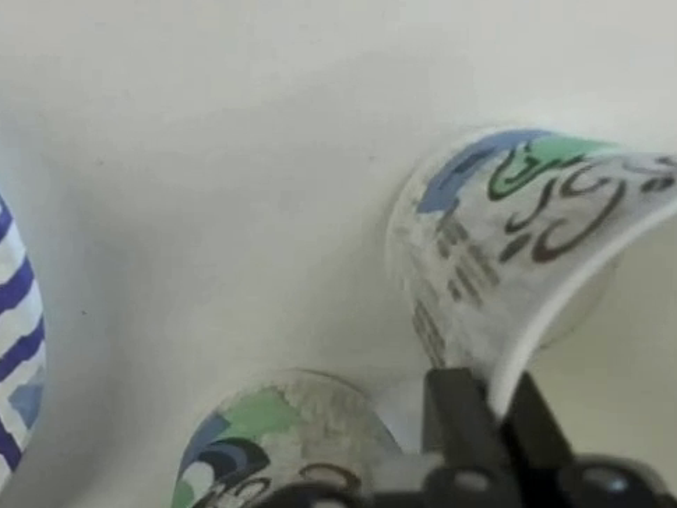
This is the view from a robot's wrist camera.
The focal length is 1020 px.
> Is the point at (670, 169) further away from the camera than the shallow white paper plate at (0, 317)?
No.
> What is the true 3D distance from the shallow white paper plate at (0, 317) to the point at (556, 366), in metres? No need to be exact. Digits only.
0.14
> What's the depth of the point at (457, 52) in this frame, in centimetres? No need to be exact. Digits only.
26
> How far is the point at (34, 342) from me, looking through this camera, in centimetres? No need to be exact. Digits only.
23
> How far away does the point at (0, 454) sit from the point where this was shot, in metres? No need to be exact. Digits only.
0.24
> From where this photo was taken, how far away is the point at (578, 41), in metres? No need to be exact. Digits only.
0.26
